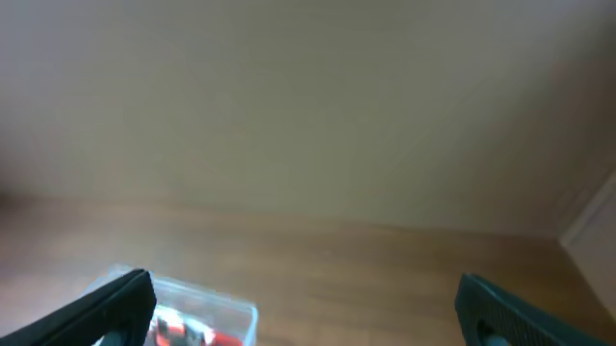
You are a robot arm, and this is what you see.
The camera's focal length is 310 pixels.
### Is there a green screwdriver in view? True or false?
False

